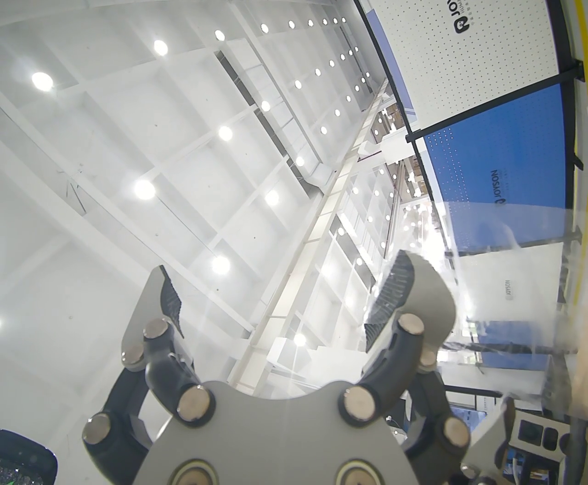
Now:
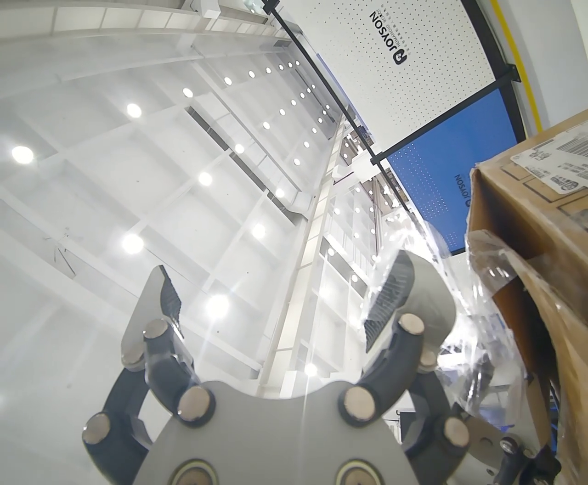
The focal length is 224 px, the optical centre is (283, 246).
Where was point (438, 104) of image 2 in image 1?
[493, 87]
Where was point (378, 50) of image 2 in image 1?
[439, 12]
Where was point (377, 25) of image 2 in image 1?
out of view
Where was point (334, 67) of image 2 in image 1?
[386, 23]
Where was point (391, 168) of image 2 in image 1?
[422, 153]
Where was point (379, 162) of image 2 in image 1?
[414, 141]
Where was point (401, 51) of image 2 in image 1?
[464, 19]
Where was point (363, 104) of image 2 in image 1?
[410, 72]
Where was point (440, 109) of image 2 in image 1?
[494, 93]
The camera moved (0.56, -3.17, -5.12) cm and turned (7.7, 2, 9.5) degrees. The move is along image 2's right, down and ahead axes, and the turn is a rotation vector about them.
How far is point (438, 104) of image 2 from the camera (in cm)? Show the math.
In image 1: (493, 87)
Lens distortion: too large to triangulate
Estimated depth ≈ 164.3 cm
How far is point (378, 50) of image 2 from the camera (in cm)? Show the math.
In image 1: (439, 12)
Lens distortion: too large to triangulate
Estimated depth ≈ 154.6 cm
